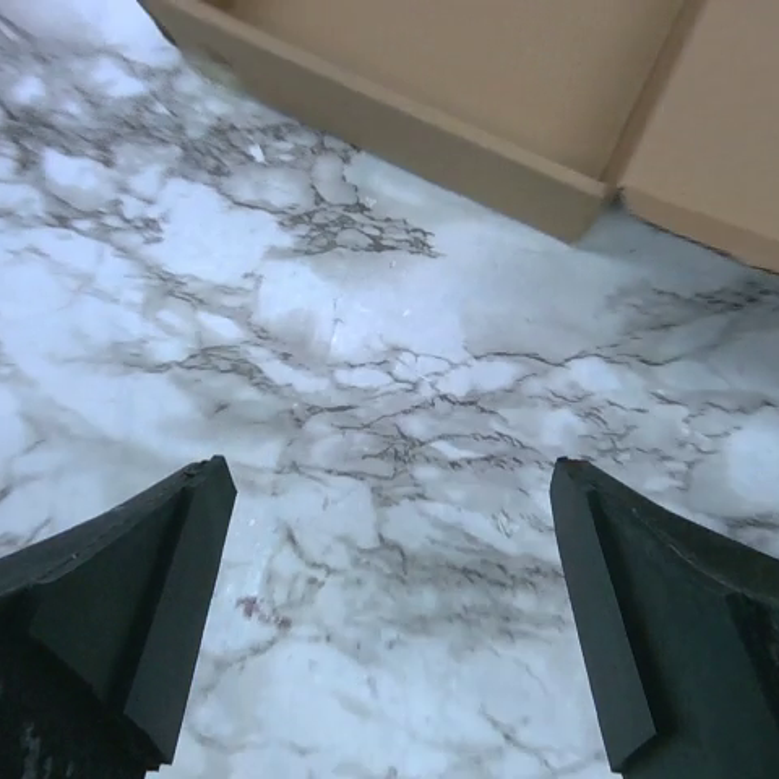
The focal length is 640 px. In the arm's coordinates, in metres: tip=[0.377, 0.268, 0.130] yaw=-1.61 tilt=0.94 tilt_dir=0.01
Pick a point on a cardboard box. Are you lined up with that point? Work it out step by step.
Cardboard box: pixel (500, 98)
Going straight down, the gripper lands at: (422, 459)
Error right in the picture ≈ 0.036 m
Error up in the picture ≈ 0.154 m
Picture right, in the arm's axes = (cos(yaw), sin(yaw)) = (cos(-1.61), sin(-1.61)) = (-0.039, -0.999)
Picture up, in the arm's axes = (-sin(yaw), cos(yaw)) = (0.999, -0.039)
Move = error right × picture right + error up × picture up = 0.036 × (-0.039, -0.999) + 0.154 × (0.999, -0.039) = (0.152, -0.042) m
Goal = tip + move = (0.377, 0.268) + (0.152, -0.042) = (0.529, 0.226) m
Length of the move = √(0.152² + (-0.042)²) = 0.158 m
Lined up (within 0.02 m)? 0.158 ≥ 0.02, so no
